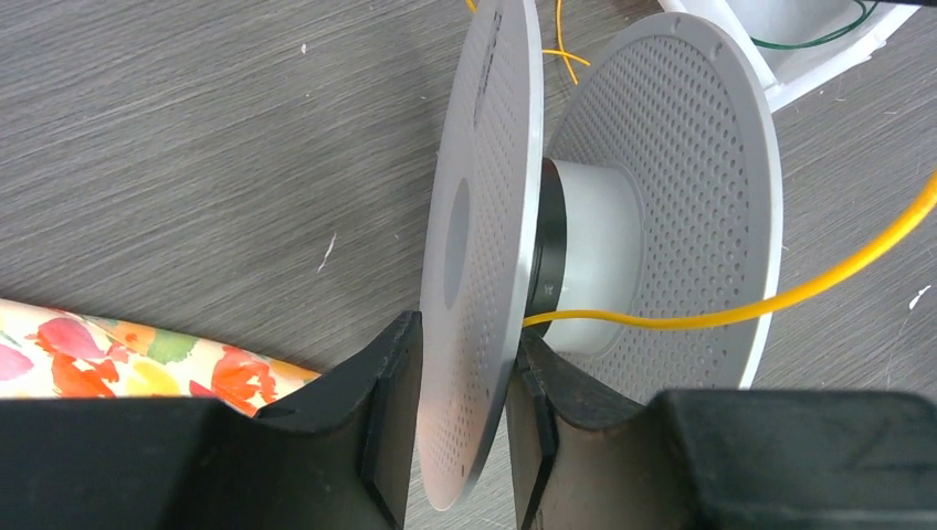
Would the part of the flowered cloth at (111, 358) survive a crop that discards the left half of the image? No.
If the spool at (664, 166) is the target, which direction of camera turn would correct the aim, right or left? Right.
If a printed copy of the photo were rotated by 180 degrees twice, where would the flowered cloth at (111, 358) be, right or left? Left.
